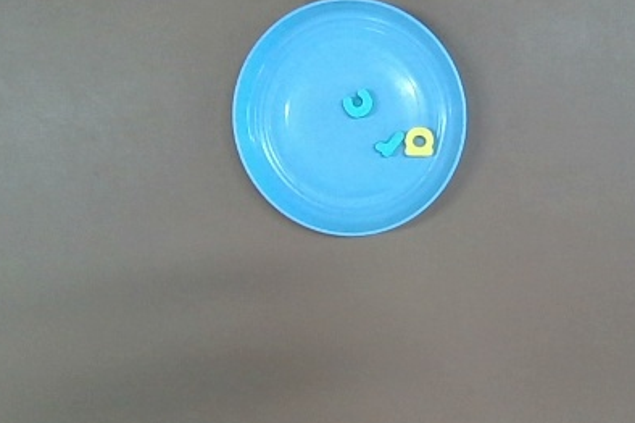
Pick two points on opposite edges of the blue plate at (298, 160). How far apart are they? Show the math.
Actual size ≈ 19.8 cm
Edge pixels: (232, 117), (466, 117)
Size in pixels = 466 - 232 = 234 px
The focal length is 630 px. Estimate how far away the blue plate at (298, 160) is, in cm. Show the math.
Depth = focal length * actual size / size in pixels = 630 * 19.8 / 234 = 53.3 cm
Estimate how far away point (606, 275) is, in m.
0.569
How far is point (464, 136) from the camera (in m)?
0.527
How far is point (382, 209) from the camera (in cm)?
55.3
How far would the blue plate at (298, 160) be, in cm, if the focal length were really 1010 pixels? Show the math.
Depth = focal length * actual size / size in pixels = 1010 * 19.8 / 234 = 85.5 cm
